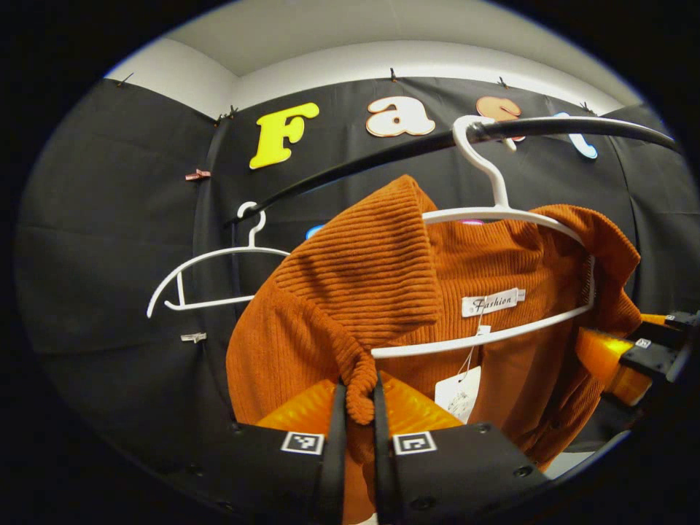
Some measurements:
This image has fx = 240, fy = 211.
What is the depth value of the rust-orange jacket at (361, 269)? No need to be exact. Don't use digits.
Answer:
eleven centimetres
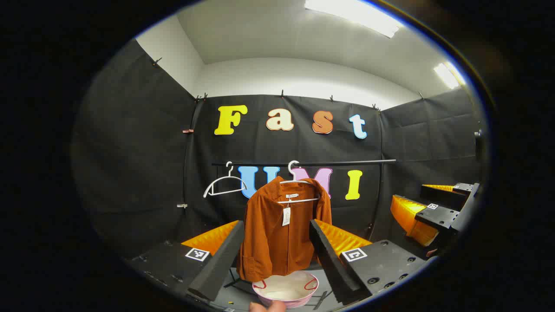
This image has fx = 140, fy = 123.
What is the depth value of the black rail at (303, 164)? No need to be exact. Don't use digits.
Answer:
fifty-eight centimetres
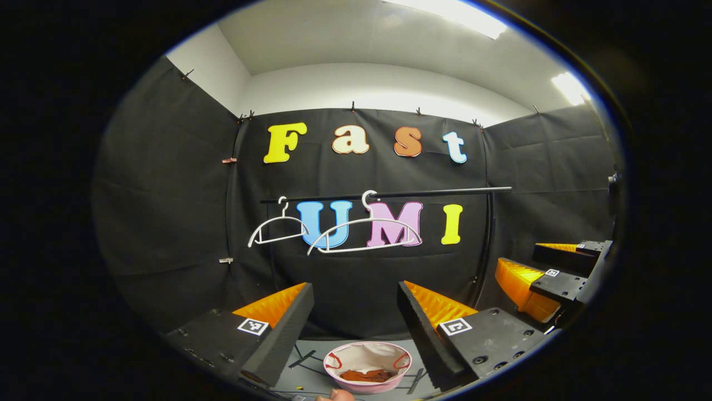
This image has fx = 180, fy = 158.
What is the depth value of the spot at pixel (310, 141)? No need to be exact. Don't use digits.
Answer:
one hundred eight centimetres
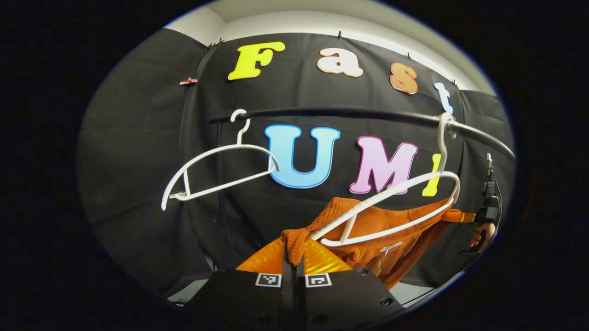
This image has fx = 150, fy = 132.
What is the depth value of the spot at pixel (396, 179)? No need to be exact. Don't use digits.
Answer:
sixty-three centimetres
